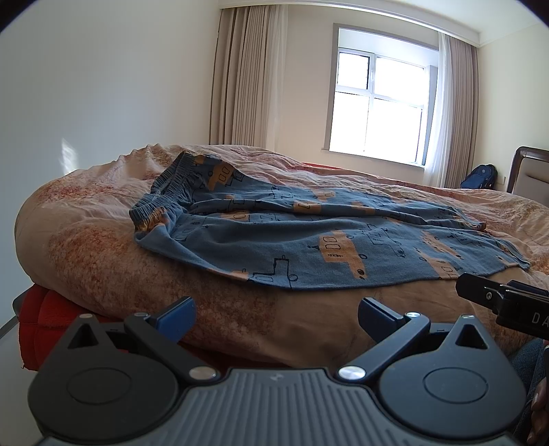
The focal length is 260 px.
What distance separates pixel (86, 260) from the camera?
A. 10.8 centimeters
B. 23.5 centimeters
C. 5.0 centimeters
B.
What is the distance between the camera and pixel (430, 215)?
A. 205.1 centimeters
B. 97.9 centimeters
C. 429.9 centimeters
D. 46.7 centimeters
D.
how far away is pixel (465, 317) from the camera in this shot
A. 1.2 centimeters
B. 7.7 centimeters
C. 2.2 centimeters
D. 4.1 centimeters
B.
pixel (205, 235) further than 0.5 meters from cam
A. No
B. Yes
A.
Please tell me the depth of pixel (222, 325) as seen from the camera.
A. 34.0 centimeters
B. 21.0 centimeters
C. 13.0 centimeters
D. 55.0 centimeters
B.
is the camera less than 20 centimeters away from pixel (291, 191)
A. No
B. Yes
A.
